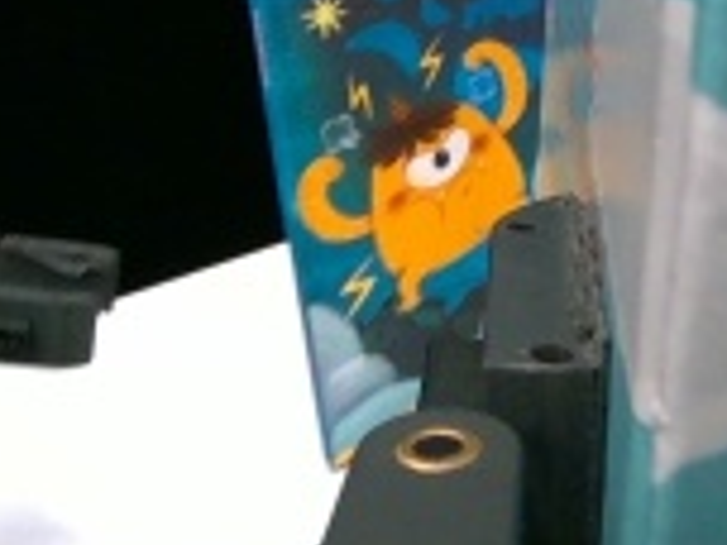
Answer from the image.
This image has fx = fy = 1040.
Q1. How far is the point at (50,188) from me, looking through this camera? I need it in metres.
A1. about 1.187 m

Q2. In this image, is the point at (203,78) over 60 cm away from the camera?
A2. yes

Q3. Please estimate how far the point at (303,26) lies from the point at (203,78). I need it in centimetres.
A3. about 87.1 cm

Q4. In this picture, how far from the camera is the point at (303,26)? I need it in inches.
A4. about 16.0 in

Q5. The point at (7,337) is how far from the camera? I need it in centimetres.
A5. about 33.8 cm

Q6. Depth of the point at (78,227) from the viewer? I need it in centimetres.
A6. about 121.2 cm

